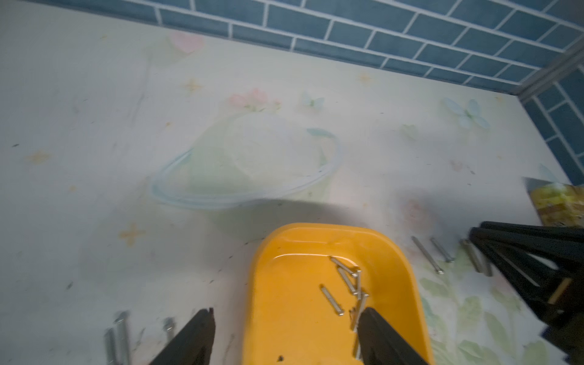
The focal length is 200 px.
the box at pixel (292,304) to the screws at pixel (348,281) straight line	2.9 inches.
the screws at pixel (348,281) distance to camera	9.7 inches.
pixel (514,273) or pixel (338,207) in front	Pixel (514,273).
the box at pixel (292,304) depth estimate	8.9 inches.
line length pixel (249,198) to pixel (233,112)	5.2 inches.
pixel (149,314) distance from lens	7.7 inches.
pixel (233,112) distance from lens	12.1 inches.
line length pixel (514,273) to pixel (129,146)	16.3 inches.
